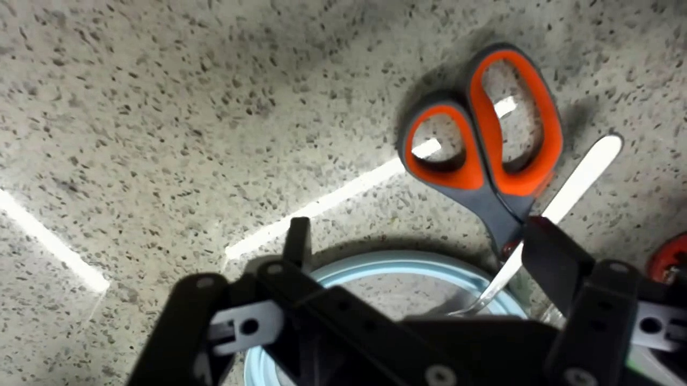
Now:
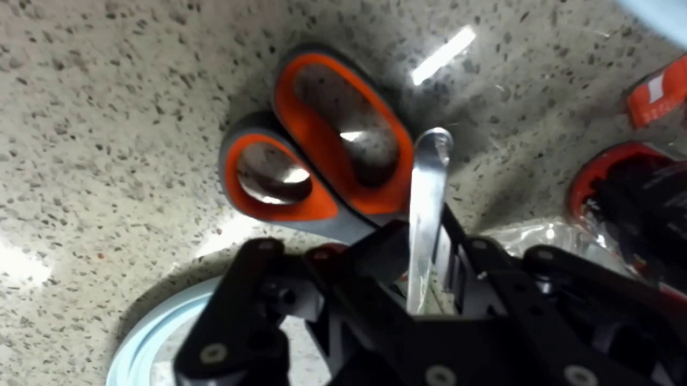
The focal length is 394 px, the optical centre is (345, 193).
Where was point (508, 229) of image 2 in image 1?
hidden
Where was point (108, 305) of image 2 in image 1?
hidden
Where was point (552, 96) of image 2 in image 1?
[660, 184]
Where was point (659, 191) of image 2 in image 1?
out of view
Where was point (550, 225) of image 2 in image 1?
hidden
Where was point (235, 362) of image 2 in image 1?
on the gripper
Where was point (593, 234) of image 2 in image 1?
hidden
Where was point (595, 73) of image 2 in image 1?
out of view
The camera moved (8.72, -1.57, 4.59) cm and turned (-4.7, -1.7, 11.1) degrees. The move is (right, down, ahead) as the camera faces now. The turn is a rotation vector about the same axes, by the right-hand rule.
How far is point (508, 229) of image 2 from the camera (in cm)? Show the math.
Same point in image 1: hidden, so can't triangulate
Depth by eye ≈ 19.8 cm
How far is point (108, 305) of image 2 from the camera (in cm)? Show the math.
Same point in image 1: hidden, so can't triangulate
Depth by eye ≈ 19.4 cm
